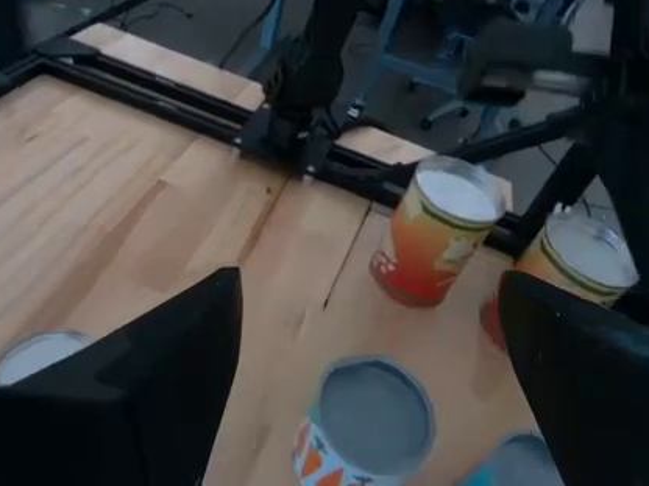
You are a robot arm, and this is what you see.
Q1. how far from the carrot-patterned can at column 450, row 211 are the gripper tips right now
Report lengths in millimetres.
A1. 239mm.

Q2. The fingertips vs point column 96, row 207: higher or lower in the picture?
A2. Lower.

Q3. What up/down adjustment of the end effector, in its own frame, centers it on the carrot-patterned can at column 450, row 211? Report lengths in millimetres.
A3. Down by 61mm.

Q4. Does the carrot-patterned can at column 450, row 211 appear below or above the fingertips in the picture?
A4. Above.

